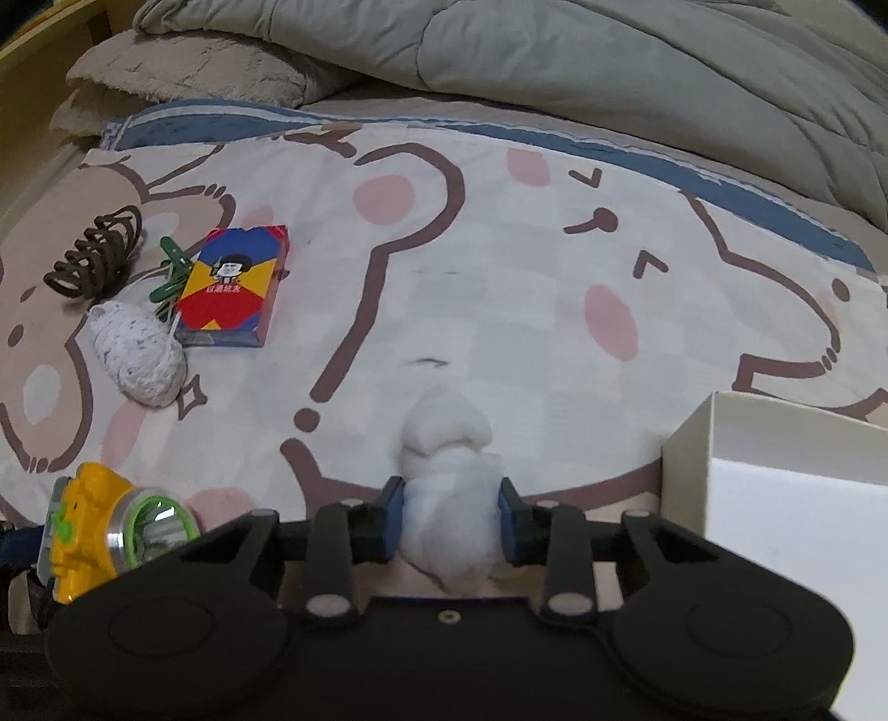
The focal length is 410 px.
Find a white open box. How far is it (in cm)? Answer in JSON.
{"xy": [777, 499], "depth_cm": 15.9}
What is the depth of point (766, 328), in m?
0.216
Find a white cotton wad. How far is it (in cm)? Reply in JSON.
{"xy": [449, 488], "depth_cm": 12.4}
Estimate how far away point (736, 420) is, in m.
0.148
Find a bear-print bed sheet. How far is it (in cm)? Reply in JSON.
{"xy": [499, 310], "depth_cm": 21.9}
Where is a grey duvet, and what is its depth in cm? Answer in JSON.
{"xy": [555, 50], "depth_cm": 32.7}
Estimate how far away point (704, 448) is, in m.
0.132
